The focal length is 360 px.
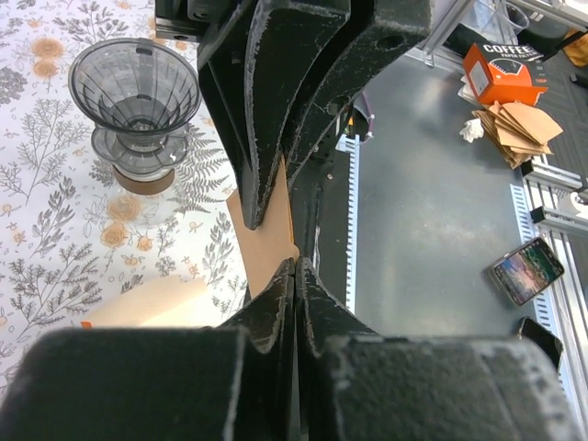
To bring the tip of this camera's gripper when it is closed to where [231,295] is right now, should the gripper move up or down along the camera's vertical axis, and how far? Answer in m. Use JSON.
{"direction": "down", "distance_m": 0.076}

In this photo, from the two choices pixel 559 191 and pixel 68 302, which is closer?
pixel 68 302

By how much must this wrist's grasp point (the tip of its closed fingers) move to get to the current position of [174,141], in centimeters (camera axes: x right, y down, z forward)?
(-12.5, -10.1, 21.6)

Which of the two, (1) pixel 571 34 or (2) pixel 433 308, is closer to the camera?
(2) pixel 433 308

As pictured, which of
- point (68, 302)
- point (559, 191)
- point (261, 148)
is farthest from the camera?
point (559, 191)

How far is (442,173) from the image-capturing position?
0.677 meters

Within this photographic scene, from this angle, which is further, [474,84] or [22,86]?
[474,84]

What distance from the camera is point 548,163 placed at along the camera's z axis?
0.793 m

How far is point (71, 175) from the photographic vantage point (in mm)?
466

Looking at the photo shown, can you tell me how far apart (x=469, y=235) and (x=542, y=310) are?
0.573ft

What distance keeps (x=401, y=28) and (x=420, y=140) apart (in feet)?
2.113

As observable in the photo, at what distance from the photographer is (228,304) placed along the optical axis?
461 mm

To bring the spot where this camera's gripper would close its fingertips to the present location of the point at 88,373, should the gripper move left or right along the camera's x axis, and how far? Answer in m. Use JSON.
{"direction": "left", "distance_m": 0.016}

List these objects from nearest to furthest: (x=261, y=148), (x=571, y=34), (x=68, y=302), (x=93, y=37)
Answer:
(x=261, y=148), (x=68, y=302), (x=93, y=37), (x=571, y=34)

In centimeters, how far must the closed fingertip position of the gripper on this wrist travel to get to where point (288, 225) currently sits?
2.0

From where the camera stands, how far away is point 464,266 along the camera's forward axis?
1.969 ft

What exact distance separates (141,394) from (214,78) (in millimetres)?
156

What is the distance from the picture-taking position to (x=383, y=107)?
27.80 inches

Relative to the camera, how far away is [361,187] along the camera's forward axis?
604mm

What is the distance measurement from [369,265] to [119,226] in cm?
35.2

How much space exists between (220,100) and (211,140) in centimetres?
40.8

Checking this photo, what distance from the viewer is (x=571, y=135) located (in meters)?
2.284

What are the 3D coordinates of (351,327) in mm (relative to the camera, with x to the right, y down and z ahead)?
(12, 24, 81)

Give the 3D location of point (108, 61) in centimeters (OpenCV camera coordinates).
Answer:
(-17.1, -14.4, 32.0)

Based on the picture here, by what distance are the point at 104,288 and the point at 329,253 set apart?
0.298m

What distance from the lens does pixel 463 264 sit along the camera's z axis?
60.2 cm

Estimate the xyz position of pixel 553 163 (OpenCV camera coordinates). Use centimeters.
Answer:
(56.7, -12.9, 79.5)
